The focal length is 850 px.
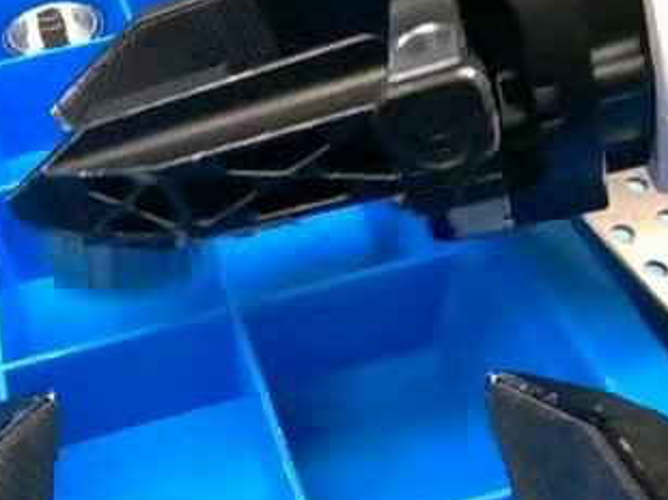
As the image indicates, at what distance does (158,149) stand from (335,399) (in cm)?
10.0

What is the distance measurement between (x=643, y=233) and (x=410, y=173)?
0.223 m

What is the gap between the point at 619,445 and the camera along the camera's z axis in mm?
83

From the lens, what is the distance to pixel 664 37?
0.119 m

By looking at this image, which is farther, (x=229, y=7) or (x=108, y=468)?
(x=108, y=468)

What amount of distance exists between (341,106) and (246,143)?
0.052ft

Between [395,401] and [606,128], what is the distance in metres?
0.104

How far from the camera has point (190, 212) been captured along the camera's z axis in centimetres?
14.4

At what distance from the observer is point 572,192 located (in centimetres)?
14.0

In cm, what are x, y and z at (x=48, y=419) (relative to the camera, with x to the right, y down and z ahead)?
(-3.3, 2.0, 9.5)

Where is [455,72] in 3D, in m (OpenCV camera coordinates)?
(0.016, -0.024, 0.119)

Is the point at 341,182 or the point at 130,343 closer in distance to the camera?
the point at 341,182

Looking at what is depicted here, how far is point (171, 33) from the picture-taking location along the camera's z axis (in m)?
0.167

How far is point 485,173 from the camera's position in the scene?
13.8 cm

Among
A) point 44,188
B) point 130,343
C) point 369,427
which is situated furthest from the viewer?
point 369,427

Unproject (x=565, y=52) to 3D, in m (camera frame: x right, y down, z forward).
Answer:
(0.033, -0.028, 0.130)

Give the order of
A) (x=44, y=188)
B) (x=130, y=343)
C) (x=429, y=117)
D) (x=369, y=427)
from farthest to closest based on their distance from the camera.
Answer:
1. (x=369, y=427)
2. (x=130, y=343)
3. (x=44, y=188)
4. (x=429, y=117)

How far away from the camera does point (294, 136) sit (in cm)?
13.5

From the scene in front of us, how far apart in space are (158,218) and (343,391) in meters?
0.096

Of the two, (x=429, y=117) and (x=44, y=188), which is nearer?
(x=429, y=117)

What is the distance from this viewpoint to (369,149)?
0.136 m

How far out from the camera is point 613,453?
0.082 m

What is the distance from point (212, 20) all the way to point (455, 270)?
0.268 ft
